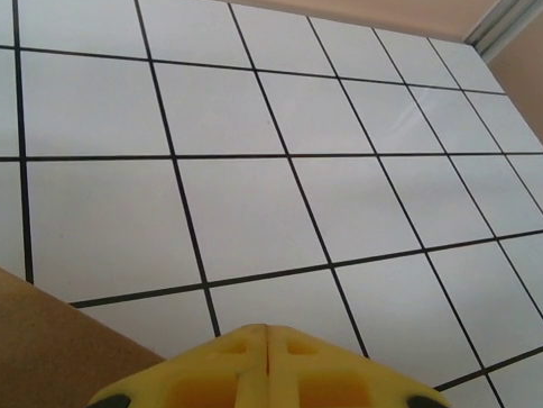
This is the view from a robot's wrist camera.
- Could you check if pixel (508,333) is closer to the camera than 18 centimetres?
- no
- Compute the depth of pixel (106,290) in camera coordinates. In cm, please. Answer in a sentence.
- Pixel (106,290) lies at roughly 25.5 centimetres from the camera.
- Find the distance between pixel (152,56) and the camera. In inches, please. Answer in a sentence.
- Pixel (152,56) has a depth from the camera of 14.5 inches.
